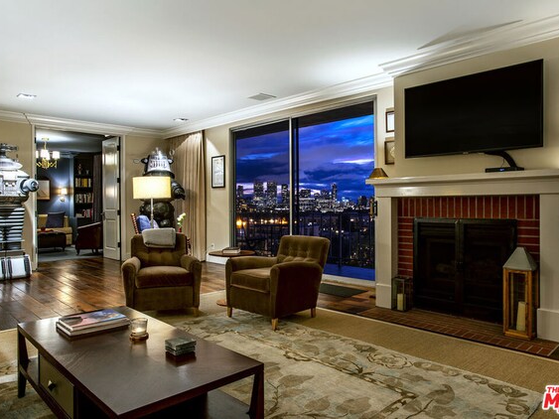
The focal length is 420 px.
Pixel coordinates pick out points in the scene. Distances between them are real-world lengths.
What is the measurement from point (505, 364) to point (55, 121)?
24.2 ft

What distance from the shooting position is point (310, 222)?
20.8 ft

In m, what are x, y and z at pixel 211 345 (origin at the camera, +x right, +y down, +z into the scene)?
(-0.34, 0.69, 2.15)

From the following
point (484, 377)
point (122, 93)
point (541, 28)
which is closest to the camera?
point (484, 377)

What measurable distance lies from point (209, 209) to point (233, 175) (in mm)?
886

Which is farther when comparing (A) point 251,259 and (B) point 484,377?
(A) point 251,259

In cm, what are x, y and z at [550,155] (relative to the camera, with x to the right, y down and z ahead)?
(226, -45, 356)

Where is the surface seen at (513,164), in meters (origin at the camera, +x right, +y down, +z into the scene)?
(2.02, -0.39, 3.69)

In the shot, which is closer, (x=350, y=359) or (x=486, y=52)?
(x=350, y=359)

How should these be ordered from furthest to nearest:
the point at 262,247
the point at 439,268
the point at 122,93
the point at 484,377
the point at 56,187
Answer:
the point at 56,187 → the point at 262,247 → the point at 122,93 → the point at 439,268 → the point at 484,377

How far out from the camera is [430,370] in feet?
8.91

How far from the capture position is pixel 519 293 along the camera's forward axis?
364 cm

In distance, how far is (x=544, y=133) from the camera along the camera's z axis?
11.7ft

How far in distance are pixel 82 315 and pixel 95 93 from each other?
13.3 ft

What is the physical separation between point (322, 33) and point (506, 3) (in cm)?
145

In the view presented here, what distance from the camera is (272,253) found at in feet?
23.1

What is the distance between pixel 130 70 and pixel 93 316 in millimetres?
3156

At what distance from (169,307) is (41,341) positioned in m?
1.82

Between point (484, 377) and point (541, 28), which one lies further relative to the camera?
point (541, 28)

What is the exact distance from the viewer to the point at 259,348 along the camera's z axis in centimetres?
315

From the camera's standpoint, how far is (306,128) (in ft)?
21.2

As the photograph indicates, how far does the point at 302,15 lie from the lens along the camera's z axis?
342 centimetres

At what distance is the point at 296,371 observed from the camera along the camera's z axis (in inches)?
106
